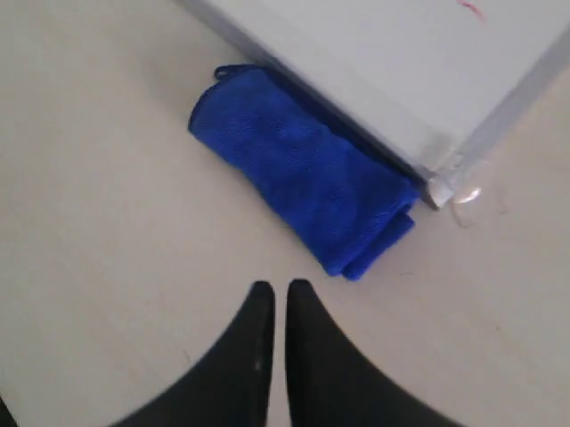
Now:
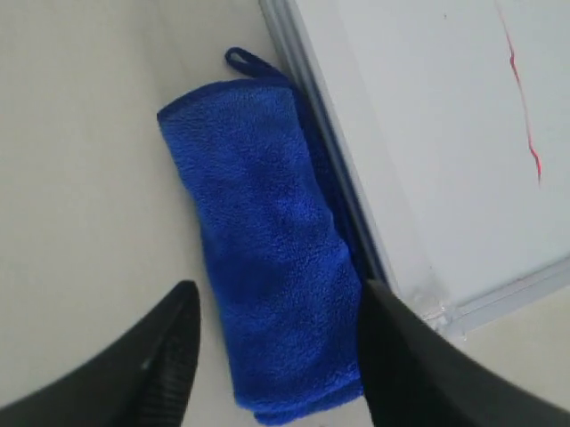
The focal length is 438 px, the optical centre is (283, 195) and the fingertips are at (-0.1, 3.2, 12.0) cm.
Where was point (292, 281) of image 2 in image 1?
[314, 175]
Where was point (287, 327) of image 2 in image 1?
[326, 204]
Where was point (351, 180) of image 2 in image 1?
[331, 102]
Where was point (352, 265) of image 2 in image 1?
[358, 151]
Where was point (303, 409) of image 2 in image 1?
[369, 249]
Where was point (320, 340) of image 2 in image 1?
[353, 202]
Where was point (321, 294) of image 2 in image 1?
[339, 175]
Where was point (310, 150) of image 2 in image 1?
[291, 96]
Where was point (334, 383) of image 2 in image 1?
[379, 222]
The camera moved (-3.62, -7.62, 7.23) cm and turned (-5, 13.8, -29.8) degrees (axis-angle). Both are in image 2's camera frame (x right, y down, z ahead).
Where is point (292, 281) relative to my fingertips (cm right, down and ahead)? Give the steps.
Same point in image 1: (314, 175)
Lens distortion: small
Without the rotation = (314, 175) rotated by (5, -13.8, 29.8) degrees = (228, 129)
Parallax in y = 129 - 281 = -152 px
Pixels from centre = 129 - 195 = -66 px
Depth = (focal length * move down - pixels from centre * move ahead) / parallax = (438 * (-7.62) - (-66) * 7.23) / (-152) = (-3337.56 - (-477.18)) / (-152) = -2860.38 / (-152) = 18.8 cm
Right of the camera = (x - centre x) * depth / focal length = (292 - 283) * 18.8 / 438 = 0.4 cm
Down from the camera = (y - centre y) * depth / focal length = (281 - 195) * 18.8 / 438 = 3.7 cm
From the fingertips = (right, down, depth) - fingertips = (0.4, 3.7, 18.8) - (-0.1, 3.2, 12.0) = (0.5, 0.5, 6.8) cm
If I closed now, would that point be between the fingertips? no
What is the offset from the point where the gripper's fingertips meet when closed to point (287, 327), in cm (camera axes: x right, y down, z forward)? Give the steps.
Same point in image 1: (326, 204)
Lens distortion: small
Without the rotation = (326, 204) rotated by (5, -13.8, 29.8) degrees = (224, 160)
Parallax in y = 160 - 327 = -167 px
Pixels from centre = 160 - 195 = -35 px
Depth = (focal length * move down - pixels from centre * move ahead) / parallax = (438 * (-7.62) - (-35) * 7.23) / (-167) = (-3337.56 - (-253.05)) / (-167) = -3084.51 / (-167) = 18.5 cm
Right of the camera = (x - centre x) * depth / focal length = (287 - 283) * 18.5 / 438 = 0.2 cm
Down from the camera = (y - centre y) * depth / focal length = (327 - 195) * 18.5 / 438 = 5.6 cm
From the fingertips = (right, down, depth) - fingertips = (0.2, 5.6, 18.5) - (-0.1, 3.2, 12.0) = (0.3, 2.4, 6.5) cm
If I closed now, would that point be between the fingertips? no
